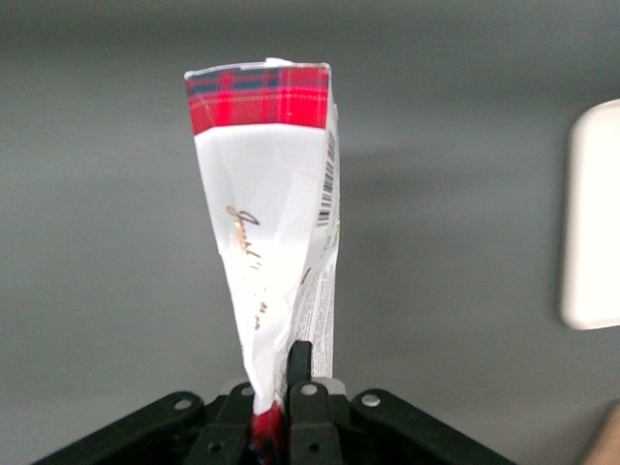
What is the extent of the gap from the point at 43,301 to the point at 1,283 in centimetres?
4.3

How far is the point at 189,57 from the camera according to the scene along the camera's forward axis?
13.80 inches

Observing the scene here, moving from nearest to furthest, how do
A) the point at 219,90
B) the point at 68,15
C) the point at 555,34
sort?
the point at 219,90
the point at 68,15
the point at 555,34

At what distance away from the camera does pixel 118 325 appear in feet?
1.33

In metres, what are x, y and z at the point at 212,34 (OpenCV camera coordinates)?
(-0.093, -0.189, 0.347)

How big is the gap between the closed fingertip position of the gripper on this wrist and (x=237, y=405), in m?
0.06

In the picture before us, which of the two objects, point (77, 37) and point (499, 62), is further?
point (499, 62)

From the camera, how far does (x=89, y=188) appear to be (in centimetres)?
37.0

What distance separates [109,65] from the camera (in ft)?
1.14

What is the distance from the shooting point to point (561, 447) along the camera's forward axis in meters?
0.51

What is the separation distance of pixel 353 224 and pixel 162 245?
0.20m

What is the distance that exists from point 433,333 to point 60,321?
417 mm

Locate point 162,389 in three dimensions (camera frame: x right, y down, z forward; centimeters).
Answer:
(-17.3, 17.5, 43.0)

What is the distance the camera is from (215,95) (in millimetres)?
93

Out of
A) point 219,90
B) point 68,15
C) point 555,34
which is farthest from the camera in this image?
point 555,34

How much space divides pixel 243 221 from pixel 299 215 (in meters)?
0.01

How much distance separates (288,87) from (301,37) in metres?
0.30

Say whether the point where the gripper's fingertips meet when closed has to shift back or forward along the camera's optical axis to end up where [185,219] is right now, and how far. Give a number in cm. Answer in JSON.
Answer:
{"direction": "forward", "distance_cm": 22.2}

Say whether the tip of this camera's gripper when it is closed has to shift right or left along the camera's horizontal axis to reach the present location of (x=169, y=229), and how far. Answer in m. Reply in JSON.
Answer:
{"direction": "left", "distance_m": 0.136}

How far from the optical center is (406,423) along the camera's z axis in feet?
0.32

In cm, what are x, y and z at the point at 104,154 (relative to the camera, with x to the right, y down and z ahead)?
(-20.3, -8.1, 36.4)

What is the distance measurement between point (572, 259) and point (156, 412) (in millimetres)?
479

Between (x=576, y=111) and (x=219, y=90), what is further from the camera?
(x=576, y=111)

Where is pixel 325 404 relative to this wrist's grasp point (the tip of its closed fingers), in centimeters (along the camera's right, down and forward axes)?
(1.6, -0.4, -5.4)

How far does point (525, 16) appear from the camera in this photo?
368 millimetres

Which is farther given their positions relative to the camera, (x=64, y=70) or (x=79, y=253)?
(x=79, y=253)

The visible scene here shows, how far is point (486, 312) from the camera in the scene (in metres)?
0.44
